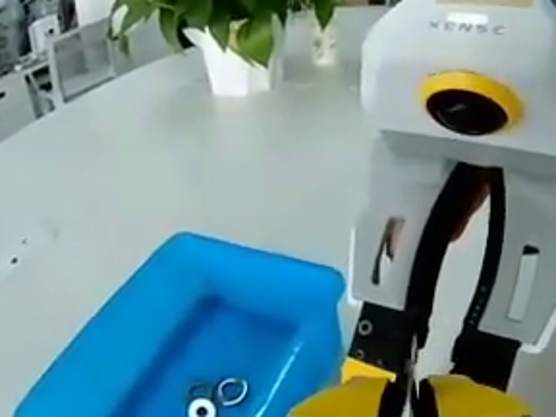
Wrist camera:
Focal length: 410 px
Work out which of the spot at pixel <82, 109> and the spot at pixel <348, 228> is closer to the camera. spot at pixel <348, 228>
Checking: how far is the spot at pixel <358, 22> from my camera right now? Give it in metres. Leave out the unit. 1.219
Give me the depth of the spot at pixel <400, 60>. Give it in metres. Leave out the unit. 0.094
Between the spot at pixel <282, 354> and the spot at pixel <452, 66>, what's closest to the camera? spot at pixel <452, 66>
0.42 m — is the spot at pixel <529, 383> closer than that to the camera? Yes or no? Yes
